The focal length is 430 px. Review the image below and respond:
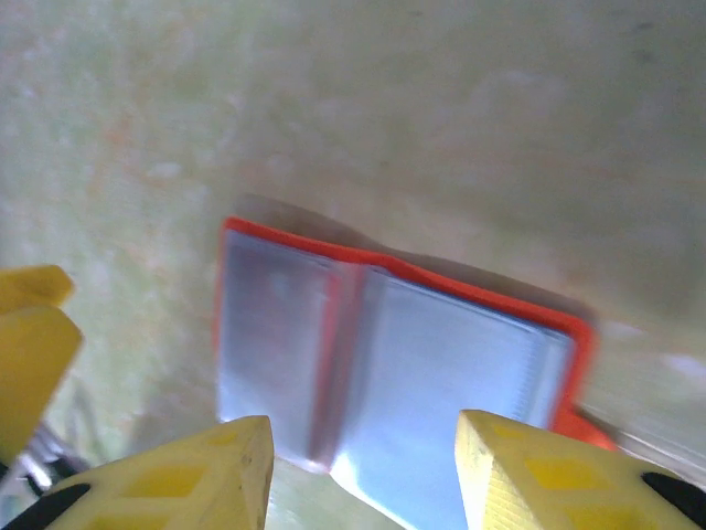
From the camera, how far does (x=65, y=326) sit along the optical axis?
124 mm

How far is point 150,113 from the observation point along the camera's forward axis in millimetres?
221

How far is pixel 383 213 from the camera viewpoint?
0.155 meters

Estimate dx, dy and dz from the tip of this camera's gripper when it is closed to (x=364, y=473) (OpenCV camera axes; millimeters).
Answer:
(2, 46, 77)

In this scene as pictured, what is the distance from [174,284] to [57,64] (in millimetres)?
162

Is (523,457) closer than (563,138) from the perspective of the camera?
Yes

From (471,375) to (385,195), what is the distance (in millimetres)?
68

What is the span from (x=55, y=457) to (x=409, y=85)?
0.466 metres

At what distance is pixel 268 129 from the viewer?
7.03 inches

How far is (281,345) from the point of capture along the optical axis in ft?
0.586

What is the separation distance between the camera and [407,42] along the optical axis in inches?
5.45

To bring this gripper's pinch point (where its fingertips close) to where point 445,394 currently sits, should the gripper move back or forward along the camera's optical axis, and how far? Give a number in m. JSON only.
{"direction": "forward", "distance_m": 0.050}

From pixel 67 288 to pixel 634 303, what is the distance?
0.765 feet

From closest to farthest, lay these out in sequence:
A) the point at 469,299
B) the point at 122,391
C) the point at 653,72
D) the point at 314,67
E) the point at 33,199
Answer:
the point at 653,72, the point at 469,299, the point at 314,67, the point at 122,391, the point at 33,199

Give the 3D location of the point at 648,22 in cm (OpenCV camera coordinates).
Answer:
(7.1, -5.9, 10.4)

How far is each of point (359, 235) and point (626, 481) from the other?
11.6 cm

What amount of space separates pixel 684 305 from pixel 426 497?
10.5cm

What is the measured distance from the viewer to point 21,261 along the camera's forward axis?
36.1cm

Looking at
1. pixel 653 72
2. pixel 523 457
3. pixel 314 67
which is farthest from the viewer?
pixel 314 67

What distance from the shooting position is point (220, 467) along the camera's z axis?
68mm

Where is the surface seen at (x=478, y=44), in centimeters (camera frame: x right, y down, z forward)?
(3.6, -6.6, 12.7)

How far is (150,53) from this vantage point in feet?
0.696

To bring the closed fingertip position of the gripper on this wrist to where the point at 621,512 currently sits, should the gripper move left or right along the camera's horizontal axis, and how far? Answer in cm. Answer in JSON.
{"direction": "right", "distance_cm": 3.5}

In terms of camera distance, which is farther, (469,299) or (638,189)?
(469,299)

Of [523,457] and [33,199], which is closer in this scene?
[523,457]

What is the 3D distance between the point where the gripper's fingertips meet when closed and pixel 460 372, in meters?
0.056

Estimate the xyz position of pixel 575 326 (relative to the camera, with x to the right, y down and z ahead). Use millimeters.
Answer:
(64, 18, 124)
